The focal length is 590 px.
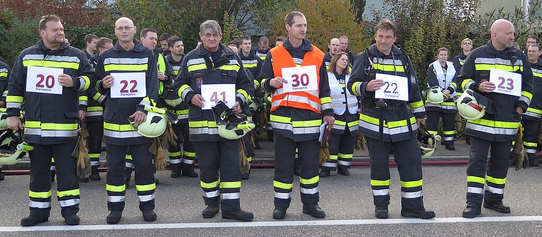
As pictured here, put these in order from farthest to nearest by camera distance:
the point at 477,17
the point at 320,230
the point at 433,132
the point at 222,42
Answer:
the point at 477,17 > the point at 222,42 > the point at 433,132 > the point at 320,230

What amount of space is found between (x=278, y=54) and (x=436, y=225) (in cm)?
235

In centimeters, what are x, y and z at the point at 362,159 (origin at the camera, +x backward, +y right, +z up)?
(-981, 151, -68)

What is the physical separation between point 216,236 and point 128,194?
7.38 ft

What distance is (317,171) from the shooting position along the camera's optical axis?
6250 millimetres

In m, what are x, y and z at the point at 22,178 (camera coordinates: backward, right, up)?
(-8.49, -3.56, -0.86)

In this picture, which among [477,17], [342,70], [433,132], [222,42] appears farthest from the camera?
[477,17]

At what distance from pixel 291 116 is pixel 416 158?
135 cm

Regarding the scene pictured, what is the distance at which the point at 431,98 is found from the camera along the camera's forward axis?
9914 mm

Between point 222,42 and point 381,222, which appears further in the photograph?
point 222,42

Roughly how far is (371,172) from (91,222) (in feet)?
9.63

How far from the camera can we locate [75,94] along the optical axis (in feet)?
20.1

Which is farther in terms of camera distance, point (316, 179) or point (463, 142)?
point (463, 142)

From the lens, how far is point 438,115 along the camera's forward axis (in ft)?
35.2

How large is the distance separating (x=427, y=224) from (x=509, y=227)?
789mm

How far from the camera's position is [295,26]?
608 centimetres

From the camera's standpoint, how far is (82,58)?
241 inches

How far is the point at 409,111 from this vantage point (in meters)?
6.19

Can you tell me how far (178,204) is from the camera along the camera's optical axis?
6879 mm

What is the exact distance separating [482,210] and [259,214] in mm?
2423

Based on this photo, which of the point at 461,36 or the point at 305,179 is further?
the point at 461,36

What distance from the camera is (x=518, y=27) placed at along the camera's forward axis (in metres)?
13.8

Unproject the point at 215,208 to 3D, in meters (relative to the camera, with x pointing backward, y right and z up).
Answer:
(-6.29, -0.59, -0.95)
